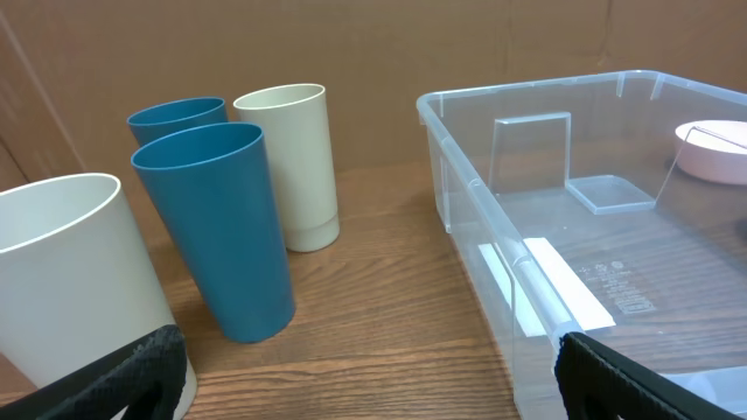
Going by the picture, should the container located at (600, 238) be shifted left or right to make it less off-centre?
left
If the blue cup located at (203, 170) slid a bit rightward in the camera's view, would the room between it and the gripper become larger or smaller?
smaller
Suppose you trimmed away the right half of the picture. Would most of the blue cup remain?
yes
